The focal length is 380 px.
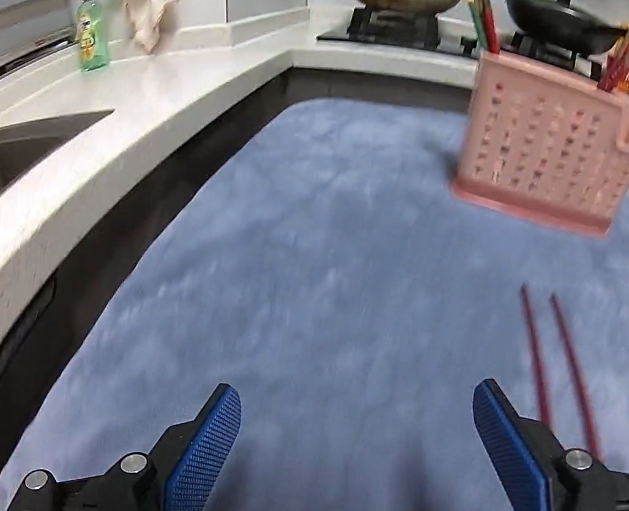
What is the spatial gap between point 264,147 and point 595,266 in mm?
369

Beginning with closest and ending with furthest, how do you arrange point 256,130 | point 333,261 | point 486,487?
point 486,487
point 333,261
point 256,130

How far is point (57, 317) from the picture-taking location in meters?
0.251

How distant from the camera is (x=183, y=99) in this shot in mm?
411

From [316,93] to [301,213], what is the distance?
504mm

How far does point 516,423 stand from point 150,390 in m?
0.191

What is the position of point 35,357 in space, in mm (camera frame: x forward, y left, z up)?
(223, 218, -72)

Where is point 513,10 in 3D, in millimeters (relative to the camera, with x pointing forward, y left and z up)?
(707, -478, 638)

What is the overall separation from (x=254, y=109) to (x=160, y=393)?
0.510 metres

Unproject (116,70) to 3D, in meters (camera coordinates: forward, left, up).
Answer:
(0.648, 0.426, 0.395)

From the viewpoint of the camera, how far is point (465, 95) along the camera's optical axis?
2.113ft

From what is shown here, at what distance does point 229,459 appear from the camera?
0.166 metres

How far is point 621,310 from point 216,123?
0.511 meters

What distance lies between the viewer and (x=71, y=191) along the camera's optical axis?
256 mm

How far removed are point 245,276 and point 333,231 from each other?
0.269 feet

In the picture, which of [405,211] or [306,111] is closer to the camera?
[405,211]

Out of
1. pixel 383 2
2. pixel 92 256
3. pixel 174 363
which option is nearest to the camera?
pixel 174 363

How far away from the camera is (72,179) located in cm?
27.1

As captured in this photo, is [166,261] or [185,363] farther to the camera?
[166,261]

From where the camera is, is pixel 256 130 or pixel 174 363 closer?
pixel 174 363

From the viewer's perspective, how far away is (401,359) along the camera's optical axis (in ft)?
0.692

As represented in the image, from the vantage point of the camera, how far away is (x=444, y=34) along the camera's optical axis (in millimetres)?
998

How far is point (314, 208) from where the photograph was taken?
325mm
